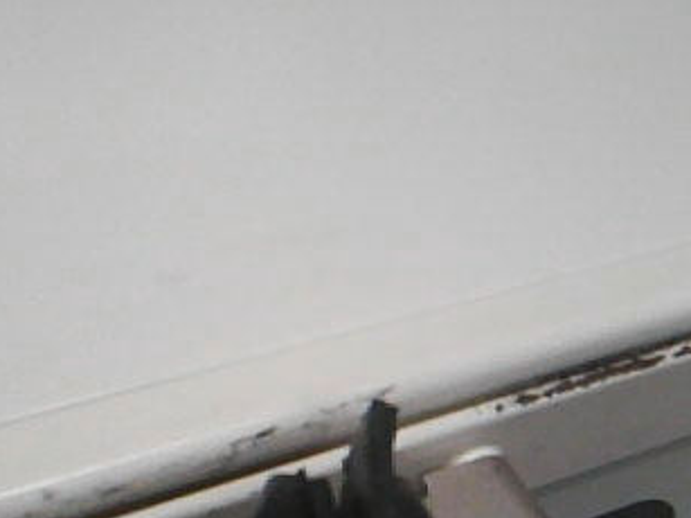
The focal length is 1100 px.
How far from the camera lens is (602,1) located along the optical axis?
26.1 cm

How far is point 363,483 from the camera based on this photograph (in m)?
0.119

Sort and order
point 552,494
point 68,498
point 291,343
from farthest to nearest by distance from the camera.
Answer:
point 552,494, point 291,343, point 68,498

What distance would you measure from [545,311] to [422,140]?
0.172ft

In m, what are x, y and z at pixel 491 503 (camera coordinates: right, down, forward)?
(0.020, 0.033, 0.146)

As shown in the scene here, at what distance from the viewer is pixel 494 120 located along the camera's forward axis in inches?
8.11

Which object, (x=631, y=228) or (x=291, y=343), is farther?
(x=631, y=228)

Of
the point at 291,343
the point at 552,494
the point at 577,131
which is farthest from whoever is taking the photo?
the point at 577,131

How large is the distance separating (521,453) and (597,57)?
105 mm

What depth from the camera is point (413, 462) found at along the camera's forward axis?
0.147 m

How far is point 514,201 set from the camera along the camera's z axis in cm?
18.1

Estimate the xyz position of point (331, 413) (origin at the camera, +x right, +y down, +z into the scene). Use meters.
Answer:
(-0.002, 0.019, 0.138)

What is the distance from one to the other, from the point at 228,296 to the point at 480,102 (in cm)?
7.9

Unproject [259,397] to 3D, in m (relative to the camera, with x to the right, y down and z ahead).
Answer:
(-0.011, 0.017, 0.137)

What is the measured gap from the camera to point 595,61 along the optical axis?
0.760 feet

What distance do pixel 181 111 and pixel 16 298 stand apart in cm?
6.1

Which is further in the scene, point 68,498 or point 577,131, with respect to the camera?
point 577,131

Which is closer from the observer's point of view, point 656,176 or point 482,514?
point 482,514

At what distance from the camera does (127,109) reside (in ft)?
0.659

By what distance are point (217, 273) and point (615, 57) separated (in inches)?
4.49

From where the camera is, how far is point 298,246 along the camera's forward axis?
0.547ft

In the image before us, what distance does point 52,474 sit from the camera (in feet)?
0.411

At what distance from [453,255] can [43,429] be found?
0.067 metres
